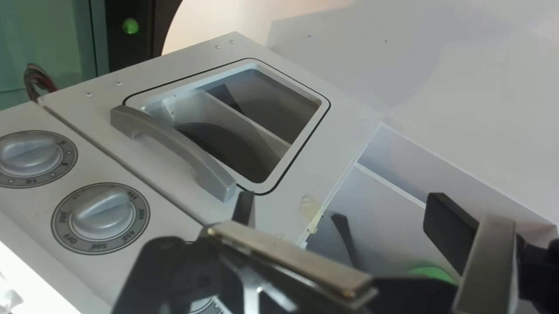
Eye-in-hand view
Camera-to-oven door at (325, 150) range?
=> I'd say 13.3 in.
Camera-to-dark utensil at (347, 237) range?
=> I'd say 16.2 in.
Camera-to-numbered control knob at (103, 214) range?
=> I'd say 8.5 in.
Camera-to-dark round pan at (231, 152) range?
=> I'd say 13.2 in.
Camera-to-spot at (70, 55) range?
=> I'd say 57.5 in.
